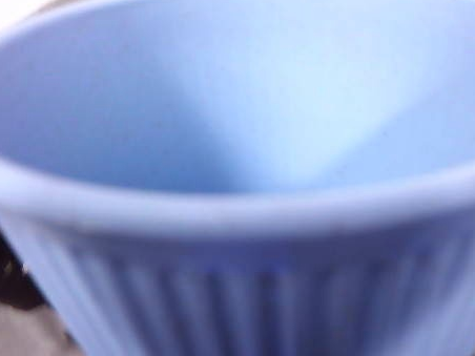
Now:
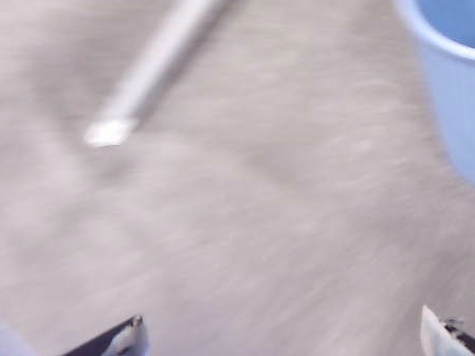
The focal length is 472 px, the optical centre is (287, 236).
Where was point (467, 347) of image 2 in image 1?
on the gripper
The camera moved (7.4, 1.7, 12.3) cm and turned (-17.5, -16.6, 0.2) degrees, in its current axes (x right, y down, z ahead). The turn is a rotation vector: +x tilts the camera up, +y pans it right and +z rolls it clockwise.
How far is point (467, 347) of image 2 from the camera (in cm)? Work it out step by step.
Match in image 1: it moves with the camera, so can't triangulate
Depth: about 11.2 cm
